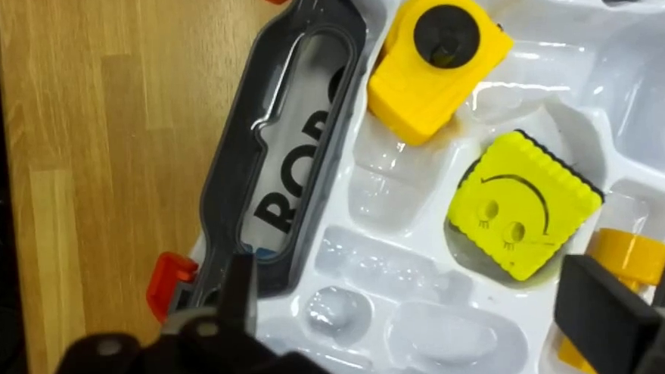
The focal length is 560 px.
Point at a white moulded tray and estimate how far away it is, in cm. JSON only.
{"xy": [384, 201], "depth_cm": 25.8}
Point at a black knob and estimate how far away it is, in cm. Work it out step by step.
Location: (446, 37)
Endpoints: (414, 36), (479, 36)
Size in pixels = 479 − 414 = 65 px
Real size ≈ 3.0 cm
Distance = focal length × real size ÷ size in pixels = 560 × 3.0 ÷ 65 = 25.8 cm
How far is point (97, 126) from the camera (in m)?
0.393
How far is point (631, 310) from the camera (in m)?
0.126
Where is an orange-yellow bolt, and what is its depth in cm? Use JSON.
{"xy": [630, 258], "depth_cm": 25.1}
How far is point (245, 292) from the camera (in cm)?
13.3
